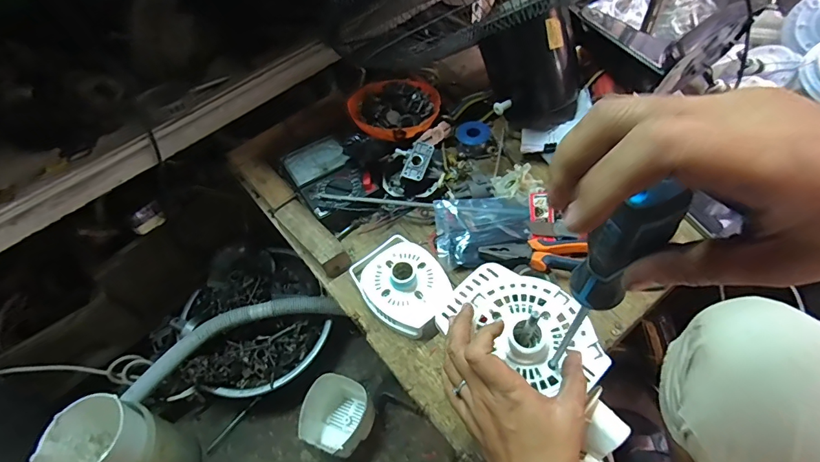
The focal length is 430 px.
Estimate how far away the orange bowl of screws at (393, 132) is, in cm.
71.3
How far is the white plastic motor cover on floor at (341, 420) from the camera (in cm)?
75.9
